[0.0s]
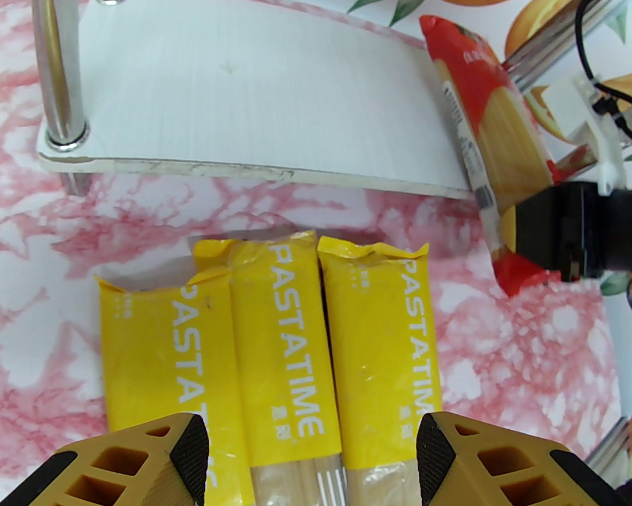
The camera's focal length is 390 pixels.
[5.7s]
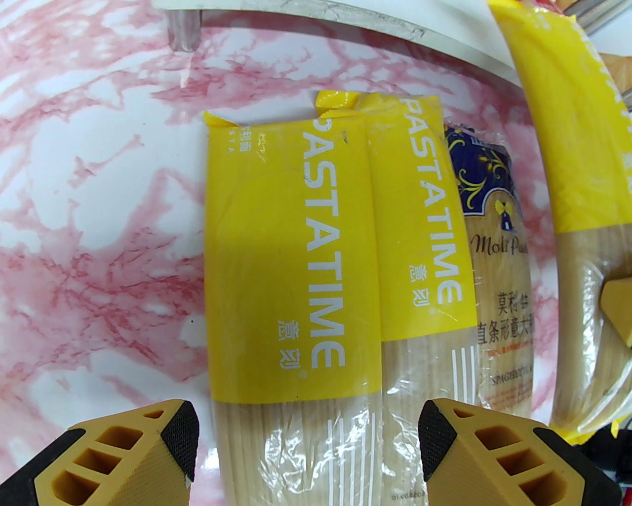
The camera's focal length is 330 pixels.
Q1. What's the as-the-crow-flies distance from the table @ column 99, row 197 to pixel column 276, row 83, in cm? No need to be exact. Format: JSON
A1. {"result_cm": 13}

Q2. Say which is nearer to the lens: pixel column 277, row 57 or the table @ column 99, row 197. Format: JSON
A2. {"result": "table @ column 99, row 197"}

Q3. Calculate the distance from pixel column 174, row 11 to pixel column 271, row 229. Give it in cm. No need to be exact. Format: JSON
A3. {"result_cm": 15}

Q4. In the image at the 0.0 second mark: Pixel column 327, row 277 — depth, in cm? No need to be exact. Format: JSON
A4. {"result_cm": 27}

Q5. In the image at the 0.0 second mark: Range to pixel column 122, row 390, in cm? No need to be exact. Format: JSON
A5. {"result_cm": 19}

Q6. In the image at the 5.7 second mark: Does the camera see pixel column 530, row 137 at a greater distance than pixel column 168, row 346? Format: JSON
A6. {"result": true}

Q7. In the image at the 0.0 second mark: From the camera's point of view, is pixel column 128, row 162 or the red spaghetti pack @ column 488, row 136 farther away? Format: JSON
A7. {"result": "red spaghetti pack @ column 488, row 136"}

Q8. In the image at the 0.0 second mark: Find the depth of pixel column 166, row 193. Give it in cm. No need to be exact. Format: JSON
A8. {"result_cm": 27}

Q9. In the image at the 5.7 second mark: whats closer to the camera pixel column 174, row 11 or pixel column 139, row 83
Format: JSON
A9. {"result": "pixel column 174, row 11"}

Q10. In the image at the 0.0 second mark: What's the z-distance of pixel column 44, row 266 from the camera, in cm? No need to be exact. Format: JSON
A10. {"result_cm": 21}

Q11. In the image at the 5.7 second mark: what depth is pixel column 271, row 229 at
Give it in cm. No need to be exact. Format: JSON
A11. {"result_cm": 15}

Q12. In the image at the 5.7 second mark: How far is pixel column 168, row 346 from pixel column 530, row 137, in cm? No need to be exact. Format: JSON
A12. {"result_cm": 38}

